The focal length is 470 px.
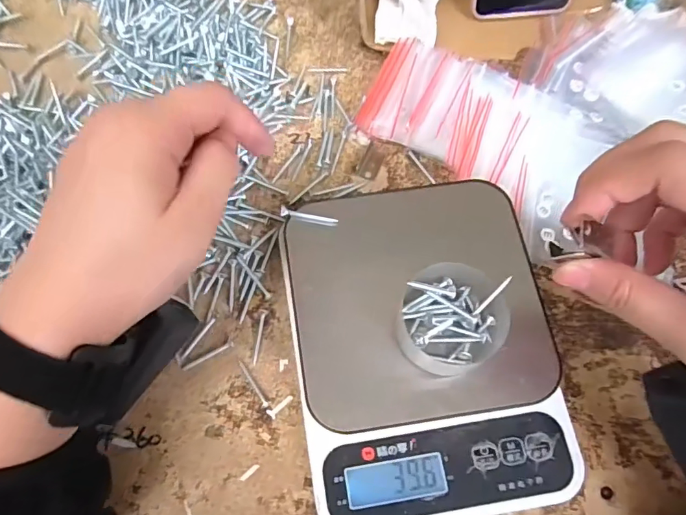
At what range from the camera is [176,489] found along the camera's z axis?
0.250 m

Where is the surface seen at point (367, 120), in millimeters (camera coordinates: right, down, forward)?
(18, -94, 351)

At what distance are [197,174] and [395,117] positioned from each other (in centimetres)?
18.5

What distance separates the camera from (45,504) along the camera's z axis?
189mm

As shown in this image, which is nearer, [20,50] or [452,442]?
[452,442]

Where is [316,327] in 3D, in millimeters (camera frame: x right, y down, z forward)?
(-15, 40, 259)

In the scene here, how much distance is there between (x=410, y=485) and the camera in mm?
239

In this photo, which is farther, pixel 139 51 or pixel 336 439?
pixel 139 51

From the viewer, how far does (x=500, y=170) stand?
13.00 inches

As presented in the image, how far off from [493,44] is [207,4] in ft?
0.741

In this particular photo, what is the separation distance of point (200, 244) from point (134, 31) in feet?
0.784

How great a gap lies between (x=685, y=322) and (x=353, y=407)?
151 mm

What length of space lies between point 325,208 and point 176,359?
5.09 inches

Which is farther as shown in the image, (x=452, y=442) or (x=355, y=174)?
(x=355, y=174)

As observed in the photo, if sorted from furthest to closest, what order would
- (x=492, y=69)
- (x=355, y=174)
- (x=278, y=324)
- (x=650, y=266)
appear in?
(x=492, y=69), (x=355, y=174), (x=278, y=324), (x=650, y=266)

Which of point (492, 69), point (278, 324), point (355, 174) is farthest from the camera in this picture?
point (492, 69)

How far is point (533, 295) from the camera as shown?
267 mm

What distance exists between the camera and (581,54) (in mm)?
377

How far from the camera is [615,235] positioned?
20.5 cm

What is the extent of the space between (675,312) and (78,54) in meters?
0.421

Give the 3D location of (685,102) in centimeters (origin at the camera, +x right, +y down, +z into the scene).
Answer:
(25.2, -11.1, 36.5)

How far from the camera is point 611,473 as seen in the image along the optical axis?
0.259 metres

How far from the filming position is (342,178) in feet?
1.124
